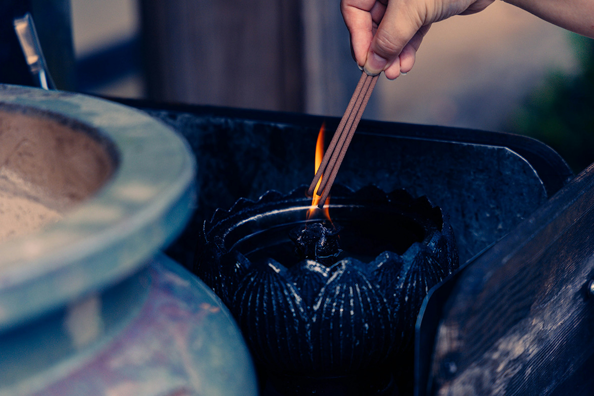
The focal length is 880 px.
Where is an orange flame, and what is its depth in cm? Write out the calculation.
Pixel: (315, 170)
Endpoints: (313, 216), (323, 121)
Size in pixels = √((323 - 313)² + (216 - 121)²) = 96 px
True size ≈ 8.2 cm
Distance = focal length · true size / size in pixels = 880 · 8.2 / 96 = 75.2 cm
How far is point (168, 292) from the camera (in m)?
0.52
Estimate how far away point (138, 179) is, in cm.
48.0
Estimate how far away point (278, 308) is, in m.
0.61
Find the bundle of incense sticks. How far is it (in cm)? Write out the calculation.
Pixel: (343, 138)
Endpoints: (318, 206), (370, 75)
Size in pixels = √((370 - 318)² + (206 - 75)²) = 141 px
True size ≈ 11.2 cm
Distance = focal length · true size / size in pixels = 880 · 11.2 / 141 = 69.9 cm
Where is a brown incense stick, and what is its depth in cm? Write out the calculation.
Pixel: (345, 145)
Endpoints: (318, 206), (378, 75)
Size in pixels = √((378 - 318)² + (206 - 75)²) = 144 px
True size ≈ 11.4 cm
Distance = focal length · true size / size in pixels = 880 · 11.4 / 144 = 69.7 cm
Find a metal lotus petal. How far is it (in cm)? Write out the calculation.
Pixel: (350, 323)
Endpoints: (346, 371), (353, 260)
Size in pixels = √((353 - 346)² + (371 - 260)²) = 111 px
True size ≈ 7.6 cm
Distance = focal length · true size / size in pixels = 880 · 7.6 / 111 = 60.3 cm
